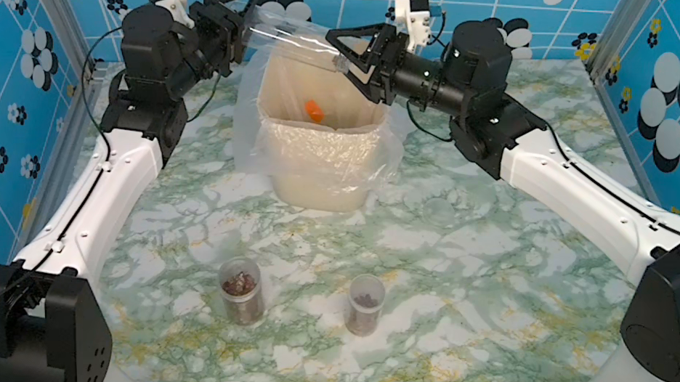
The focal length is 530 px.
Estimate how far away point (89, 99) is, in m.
1.194
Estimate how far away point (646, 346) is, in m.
0.483
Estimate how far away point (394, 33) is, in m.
0.667
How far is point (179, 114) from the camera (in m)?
0.618
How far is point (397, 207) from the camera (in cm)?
100.5
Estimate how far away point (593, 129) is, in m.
1.111
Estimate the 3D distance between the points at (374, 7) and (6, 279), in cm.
89.0
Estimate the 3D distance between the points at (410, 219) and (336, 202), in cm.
14.1
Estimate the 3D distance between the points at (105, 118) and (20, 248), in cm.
57.5
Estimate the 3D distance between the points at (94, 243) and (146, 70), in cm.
19.9
